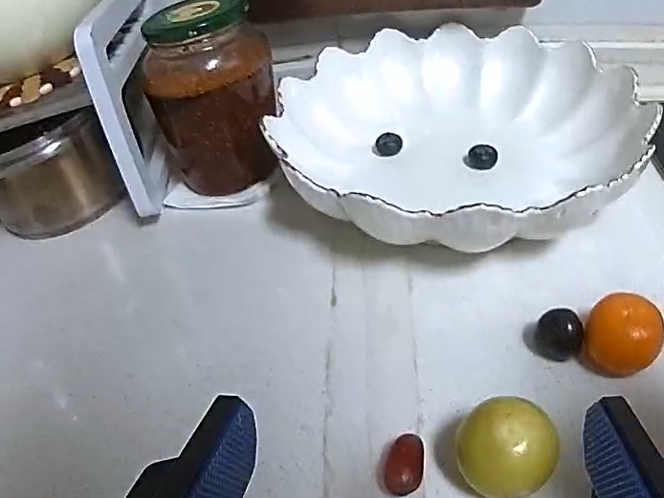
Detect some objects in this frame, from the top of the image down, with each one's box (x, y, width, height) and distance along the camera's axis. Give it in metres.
white scalloped bowl: [263, 24, 398, 228], 0.481 m
dark purple fruit: [534, 308, 51, 53], 0.307 m

